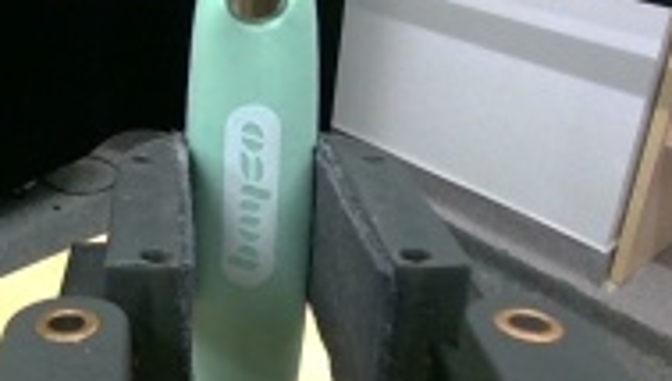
The depth at the mint-green spatula @ (x=250, y=261) is 4.2 in.
The depth at the surface at (x=158, y=357) is 3.0 in.
The depth at the surface at (x=634, y=30) is 57.3 in.
The depth at the surface at (x=279, y=62) is 3.7 in.
